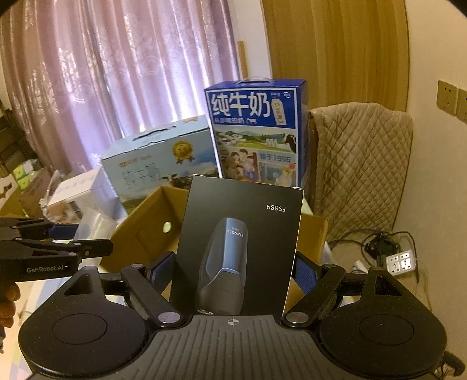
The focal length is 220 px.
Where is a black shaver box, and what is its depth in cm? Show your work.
Position in the image: (239, 234)
Endpoints: (179, 242), (293, 259)
Size in the image = √((293 − 179)² + (259 − 242)²) = 115 px
Physical size ≈ 6.2 cm
Distance from the camera = focal length × physical size / size in the image = 220 × 6.2 / 115 = 11.9 cm
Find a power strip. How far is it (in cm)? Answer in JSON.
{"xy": [401, 263], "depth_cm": 56.9}
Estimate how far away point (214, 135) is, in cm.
54.0
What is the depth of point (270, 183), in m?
0.554
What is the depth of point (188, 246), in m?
0.116
